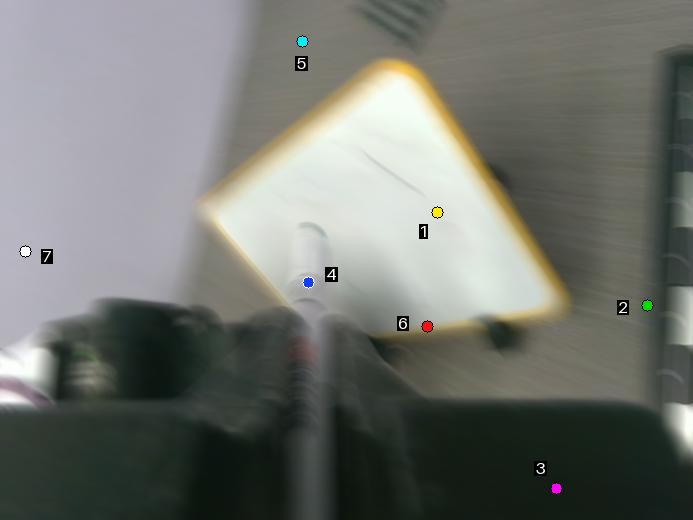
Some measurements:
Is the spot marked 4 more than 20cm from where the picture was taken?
no
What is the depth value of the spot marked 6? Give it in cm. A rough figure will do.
40cm
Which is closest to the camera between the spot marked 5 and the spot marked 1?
the spot marked 1
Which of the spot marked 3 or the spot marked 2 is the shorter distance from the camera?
the spot marked 3
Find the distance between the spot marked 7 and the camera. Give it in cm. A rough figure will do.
81cm
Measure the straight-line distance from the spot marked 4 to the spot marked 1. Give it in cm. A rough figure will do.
19cm
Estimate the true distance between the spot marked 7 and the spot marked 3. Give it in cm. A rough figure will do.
98cm
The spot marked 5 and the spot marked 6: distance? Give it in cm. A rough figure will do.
54cm
